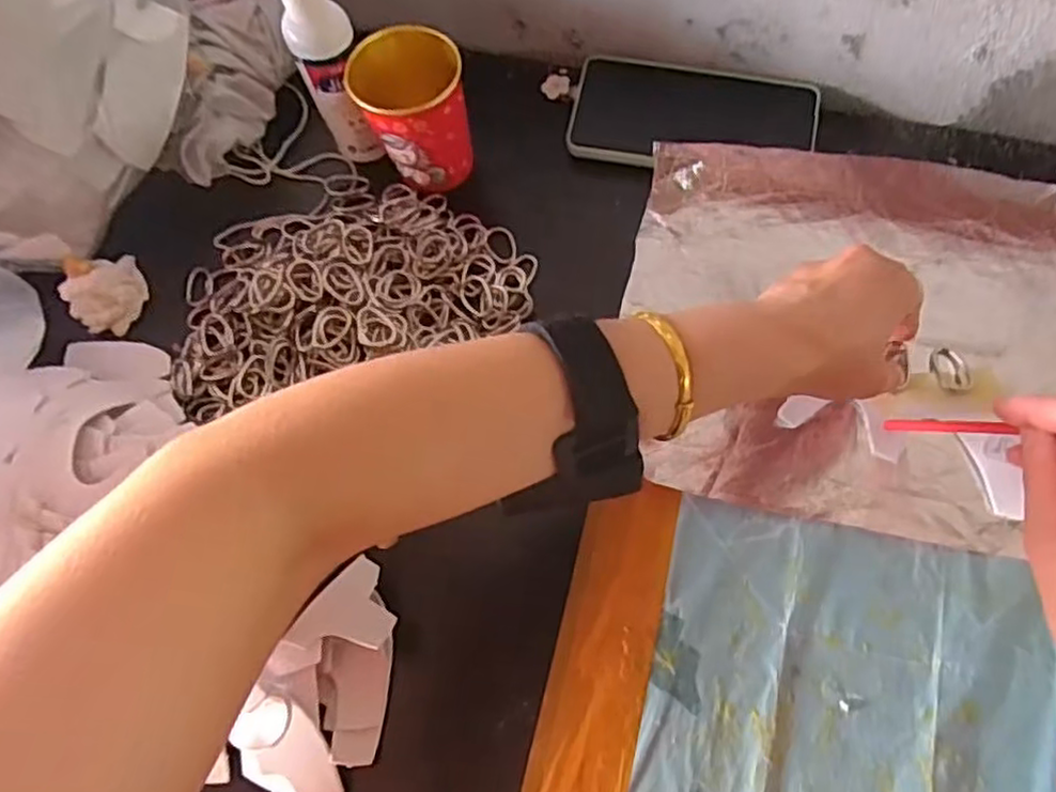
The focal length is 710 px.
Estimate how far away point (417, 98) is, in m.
0.42
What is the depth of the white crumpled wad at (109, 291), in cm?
43.8
